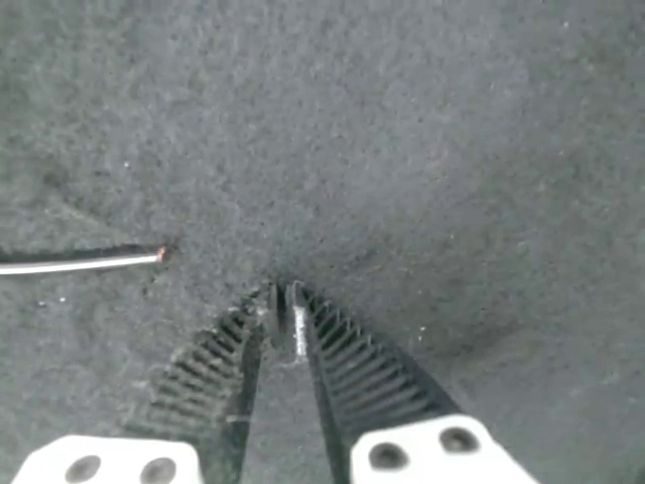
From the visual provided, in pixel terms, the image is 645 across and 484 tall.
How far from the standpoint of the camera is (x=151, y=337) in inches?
4.73

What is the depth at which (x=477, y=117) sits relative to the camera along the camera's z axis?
0.11 meters

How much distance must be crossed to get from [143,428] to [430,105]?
0.09m

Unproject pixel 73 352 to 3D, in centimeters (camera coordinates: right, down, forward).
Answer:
(-6.8, 2.9, 11.9)

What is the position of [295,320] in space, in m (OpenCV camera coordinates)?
(-0.009, 0.019, 0.114)

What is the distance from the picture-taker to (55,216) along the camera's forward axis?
0.11 metres

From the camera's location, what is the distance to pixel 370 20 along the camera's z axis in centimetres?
10.2

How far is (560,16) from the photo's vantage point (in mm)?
106

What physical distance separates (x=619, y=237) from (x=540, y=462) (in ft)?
0.25

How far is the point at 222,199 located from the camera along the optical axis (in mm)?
111

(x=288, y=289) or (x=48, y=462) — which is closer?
(x=48, y=462)

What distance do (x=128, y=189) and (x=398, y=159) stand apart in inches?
2.57

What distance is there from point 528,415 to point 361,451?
8.9 centimetres

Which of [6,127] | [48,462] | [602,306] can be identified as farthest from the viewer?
[602,306]

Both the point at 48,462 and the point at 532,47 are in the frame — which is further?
the point at 532,47

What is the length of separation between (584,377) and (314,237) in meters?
0.09

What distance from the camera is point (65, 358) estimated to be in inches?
4.71

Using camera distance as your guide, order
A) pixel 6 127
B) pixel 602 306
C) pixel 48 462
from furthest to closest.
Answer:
1. pixel 602 306
2. pixel 6 127
3. pixel 48 462

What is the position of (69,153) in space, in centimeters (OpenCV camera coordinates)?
(-6.0, -2.0, 10.4)

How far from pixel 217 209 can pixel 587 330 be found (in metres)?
0.11

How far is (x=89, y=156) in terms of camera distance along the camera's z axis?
105mm

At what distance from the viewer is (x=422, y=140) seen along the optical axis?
11.1 cm
